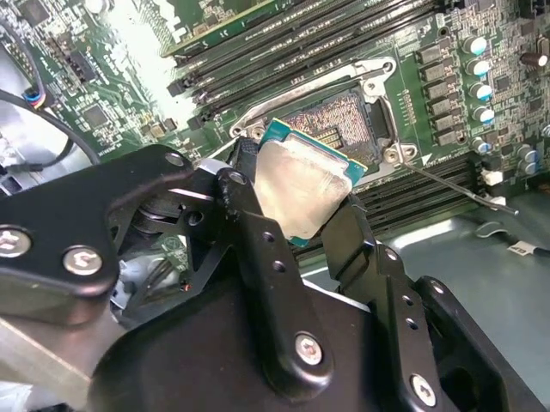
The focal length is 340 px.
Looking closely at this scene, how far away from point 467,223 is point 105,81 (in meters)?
0.251

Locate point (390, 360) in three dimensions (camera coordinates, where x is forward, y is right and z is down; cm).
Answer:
(7.1, 2.5, 3.3)

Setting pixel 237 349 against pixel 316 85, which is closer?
pixel 237 349

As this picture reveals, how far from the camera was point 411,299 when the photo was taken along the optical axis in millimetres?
94

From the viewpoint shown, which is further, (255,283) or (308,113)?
(308,113)

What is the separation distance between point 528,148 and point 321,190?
0.515 ft

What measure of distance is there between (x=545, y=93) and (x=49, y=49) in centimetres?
28.2

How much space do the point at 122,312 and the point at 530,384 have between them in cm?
27.8

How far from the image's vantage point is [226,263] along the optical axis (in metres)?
0.091

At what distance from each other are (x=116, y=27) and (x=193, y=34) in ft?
0.135

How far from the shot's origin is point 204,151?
217 mm

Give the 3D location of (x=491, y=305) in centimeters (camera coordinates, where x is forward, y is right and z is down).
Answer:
(18.3, 11.9, 5.5)

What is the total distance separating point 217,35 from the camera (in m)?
0.162

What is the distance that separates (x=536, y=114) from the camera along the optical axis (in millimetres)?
202

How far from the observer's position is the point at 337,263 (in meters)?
0.133

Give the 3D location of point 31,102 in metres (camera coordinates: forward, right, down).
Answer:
(0.183, -0.131, -0.055)

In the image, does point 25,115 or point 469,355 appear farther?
point 25,115

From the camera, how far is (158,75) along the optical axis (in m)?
0.193

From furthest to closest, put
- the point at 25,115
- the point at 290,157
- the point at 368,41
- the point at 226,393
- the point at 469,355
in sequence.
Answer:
the point at 25,115, the point at 368,41, the point at 290,157, the point at 469,355, the point at 226,393

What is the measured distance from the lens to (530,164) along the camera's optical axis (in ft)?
0.692

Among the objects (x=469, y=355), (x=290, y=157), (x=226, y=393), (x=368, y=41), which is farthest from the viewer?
(x=368, y=41)

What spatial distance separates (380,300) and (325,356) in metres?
0.036

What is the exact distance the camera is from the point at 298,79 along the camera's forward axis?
193 millimetres
